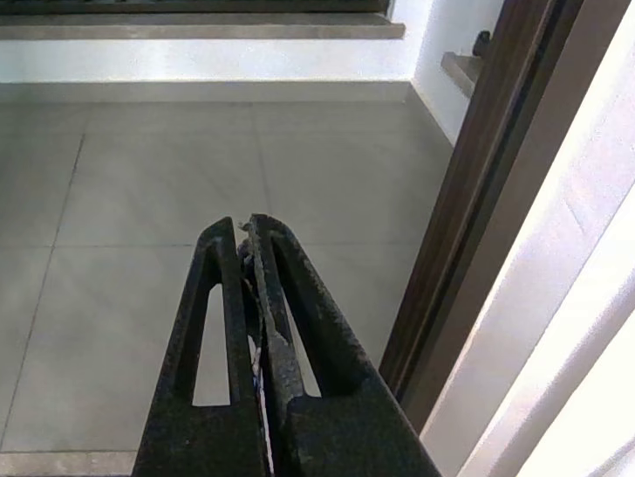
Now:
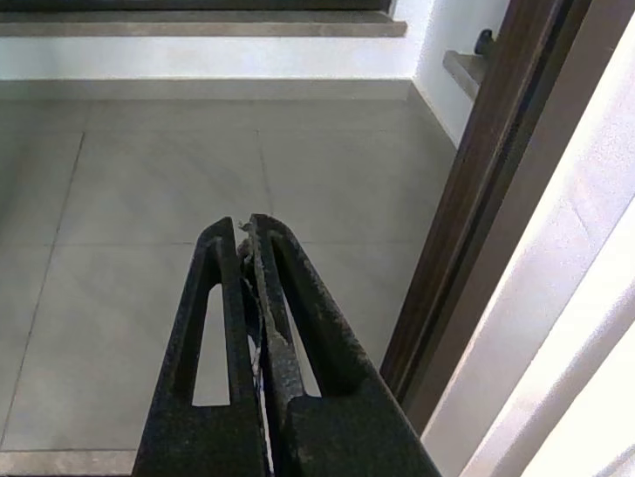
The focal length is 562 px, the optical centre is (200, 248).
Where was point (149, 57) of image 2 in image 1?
[148, 59]
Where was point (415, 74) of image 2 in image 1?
[414, 76]
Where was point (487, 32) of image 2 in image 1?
[484, 34]
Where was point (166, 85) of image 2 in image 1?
[165, 87]
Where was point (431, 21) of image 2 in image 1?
[429, 23]
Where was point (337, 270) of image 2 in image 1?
[336, 271]
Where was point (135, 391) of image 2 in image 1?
[135, 393]
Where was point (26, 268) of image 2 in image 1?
[26, 270]
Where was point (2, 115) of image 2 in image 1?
[1, 118]
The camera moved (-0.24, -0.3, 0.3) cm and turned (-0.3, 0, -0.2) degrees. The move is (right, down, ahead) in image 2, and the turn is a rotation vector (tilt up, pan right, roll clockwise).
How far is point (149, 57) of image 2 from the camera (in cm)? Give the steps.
Same point in image 1: (148, 59)
Lens distortion: small
Without the rotation = (148, 59) rotated by (0.3, 0, 0.2) degrees = (149, 56)
Disparity in y = 56 - 57 = -1 px, too small to triangulate
Depth by eye ≈ 192.8 cm
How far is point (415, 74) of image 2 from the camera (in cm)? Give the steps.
Same point in image 1: (414, 76)
Lens distortion: small
Without the rotation = (414, 76) rotated by (0.3, 0, 0.2) degrees = (415, 74)
Disparity in x = 415 - 415 = 0 px, too small to triangulate
Depth by eye ≈ 195.9 cm
